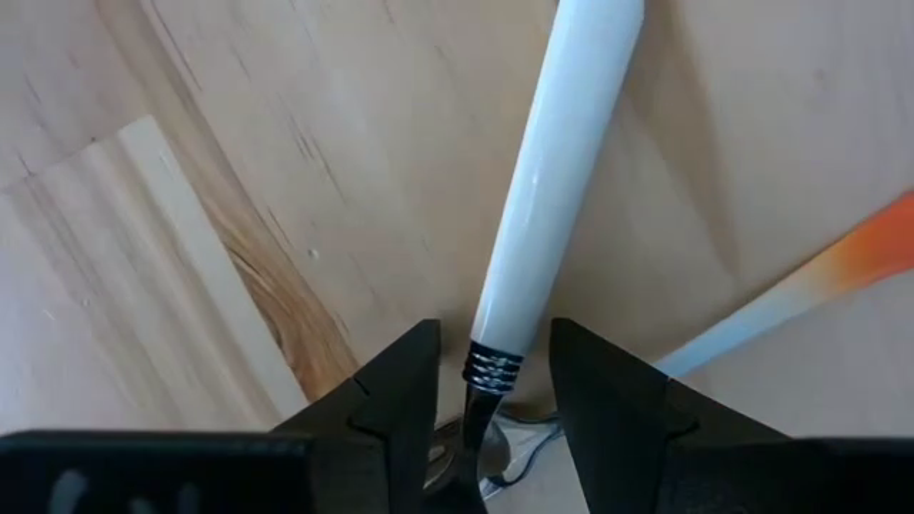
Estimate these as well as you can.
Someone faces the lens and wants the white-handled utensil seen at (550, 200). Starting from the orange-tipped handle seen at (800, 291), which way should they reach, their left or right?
right

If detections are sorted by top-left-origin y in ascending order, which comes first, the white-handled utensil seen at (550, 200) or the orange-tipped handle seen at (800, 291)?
the white-handled utensil

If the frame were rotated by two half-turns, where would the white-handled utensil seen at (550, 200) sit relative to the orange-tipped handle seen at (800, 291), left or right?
left

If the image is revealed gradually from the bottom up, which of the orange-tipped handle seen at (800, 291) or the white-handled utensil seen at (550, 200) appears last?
the white-handled utensil

